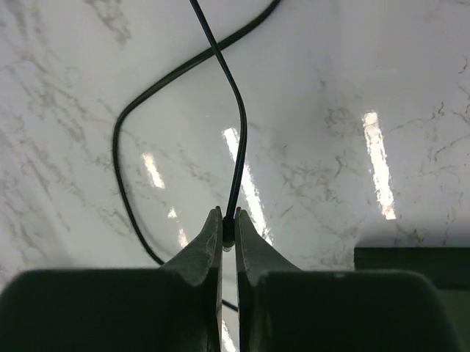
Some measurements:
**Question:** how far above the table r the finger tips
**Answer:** 6.1 centimetres

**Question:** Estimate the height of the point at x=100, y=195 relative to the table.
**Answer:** 0.0 centimetres

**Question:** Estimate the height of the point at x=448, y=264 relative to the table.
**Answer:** 1.8 centimetres

